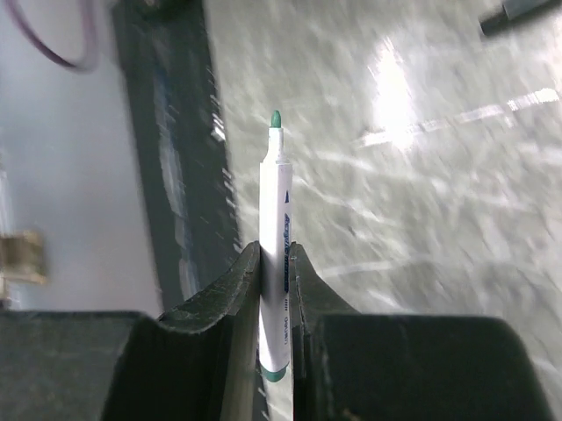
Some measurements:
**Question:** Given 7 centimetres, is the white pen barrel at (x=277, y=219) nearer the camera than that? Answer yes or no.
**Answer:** no

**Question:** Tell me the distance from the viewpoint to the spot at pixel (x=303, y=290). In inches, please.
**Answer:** 3.6

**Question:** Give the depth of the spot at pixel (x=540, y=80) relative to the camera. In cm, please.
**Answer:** 16.6

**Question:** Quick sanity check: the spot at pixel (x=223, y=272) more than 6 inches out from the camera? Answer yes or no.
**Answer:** yes

